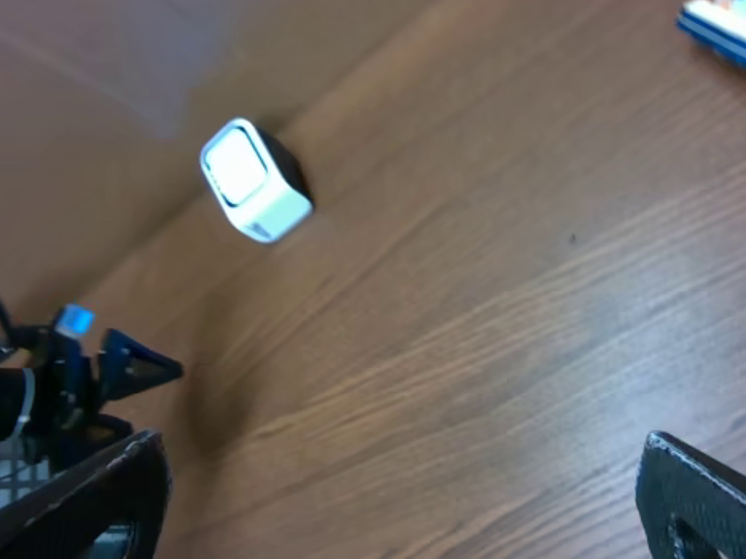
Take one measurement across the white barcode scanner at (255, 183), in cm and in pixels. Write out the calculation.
True span: about 14.4 cm
Edge pixels: (213, 136), (293, 225)
Span in the image = sqrt((293 - 213)^2 + (225 - 136)^2) = 120 px
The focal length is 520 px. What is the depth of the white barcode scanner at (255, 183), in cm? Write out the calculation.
Distance = focal length * true span / span in the image = 520 * 14.4 / 120 = 62.4 cm
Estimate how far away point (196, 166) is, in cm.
74.2
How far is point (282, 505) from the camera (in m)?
0.539
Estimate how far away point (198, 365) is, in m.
0.673
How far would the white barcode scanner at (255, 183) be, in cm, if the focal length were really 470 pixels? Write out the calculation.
Distance = focal length * true span / span in the image = 470 * 14.4 / 120 = 56.4 cm
